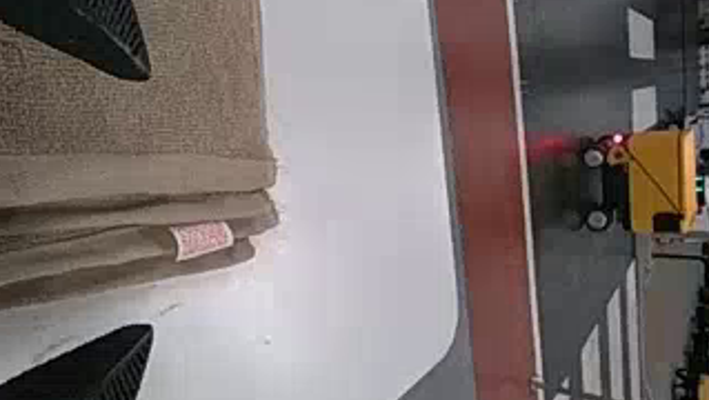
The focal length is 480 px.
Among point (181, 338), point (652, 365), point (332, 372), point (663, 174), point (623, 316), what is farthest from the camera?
point (652, 365)

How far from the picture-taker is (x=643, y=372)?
5907 millimetres

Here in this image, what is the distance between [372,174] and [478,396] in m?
2.415

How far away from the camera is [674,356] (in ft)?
26.480

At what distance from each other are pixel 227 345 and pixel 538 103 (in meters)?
3.278

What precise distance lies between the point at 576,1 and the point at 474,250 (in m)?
2.634

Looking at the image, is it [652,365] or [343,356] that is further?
[652,365]

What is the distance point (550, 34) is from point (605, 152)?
1.016 metres

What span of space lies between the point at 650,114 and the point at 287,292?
7568 mm

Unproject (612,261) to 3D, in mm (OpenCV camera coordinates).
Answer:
(2561, 610, 4839)

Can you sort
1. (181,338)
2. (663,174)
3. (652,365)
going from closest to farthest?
(181,338)
(663,174)
(652,365)

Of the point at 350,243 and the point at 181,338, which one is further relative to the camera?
the point at 350,243

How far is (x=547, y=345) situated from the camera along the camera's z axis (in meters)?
3.283

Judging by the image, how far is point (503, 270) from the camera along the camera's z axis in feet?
8.930

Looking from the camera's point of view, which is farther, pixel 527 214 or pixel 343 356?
pixel 527 214

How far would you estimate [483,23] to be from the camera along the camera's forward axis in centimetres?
254.8

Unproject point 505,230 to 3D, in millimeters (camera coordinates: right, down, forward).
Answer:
(858, 172, 2768)

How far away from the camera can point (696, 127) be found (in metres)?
7.813

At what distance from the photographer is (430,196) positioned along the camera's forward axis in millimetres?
409

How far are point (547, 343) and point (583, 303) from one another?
2.993ft

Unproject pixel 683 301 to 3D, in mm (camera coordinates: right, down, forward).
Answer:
(6105, 1884, 9040)

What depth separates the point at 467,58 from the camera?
7.885ft

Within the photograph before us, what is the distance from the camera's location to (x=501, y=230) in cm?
271.3
